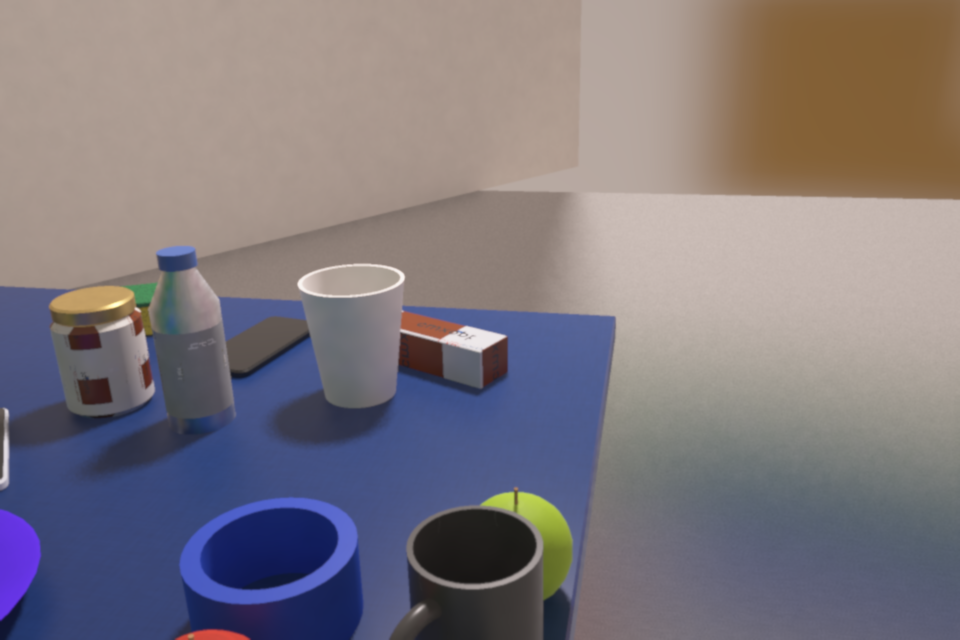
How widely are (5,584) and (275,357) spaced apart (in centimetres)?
37.0

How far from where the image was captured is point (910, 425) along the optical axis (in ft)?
7.096

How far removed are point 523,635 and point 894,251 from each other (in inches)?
147.42

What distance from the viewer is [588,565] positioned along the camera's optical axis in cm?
165.4

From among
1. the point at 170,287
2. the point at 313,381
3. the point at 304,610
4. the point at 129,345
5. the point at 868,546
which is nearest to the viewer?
the point at 304,610

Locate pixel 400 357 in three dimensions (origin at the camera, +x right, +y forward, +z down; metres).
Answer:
(-0.078, 0.809, 0.037)

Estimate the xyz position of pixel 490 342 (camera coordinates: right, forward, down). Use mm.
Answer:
(10, 765, 21)

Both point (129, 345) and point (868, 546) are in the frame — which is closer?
point (129, 345)

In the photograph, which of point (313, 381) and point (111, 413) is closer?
point (111, 413)

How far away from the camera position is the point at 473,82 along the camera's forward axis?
15.804ft

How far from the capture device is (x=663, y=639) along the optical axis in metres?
1.457

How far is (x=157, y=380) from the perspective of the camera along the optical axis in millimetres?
794

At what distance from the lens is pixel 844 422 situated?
2186 millimetres

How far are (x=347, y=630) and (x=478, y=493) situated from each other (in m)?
0.163

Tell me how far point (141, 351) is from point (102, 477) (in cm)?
13.6

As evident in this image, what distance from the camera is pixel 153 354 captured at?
33.67 inches

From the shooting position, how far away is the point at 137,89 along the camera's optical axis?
3.427 metres
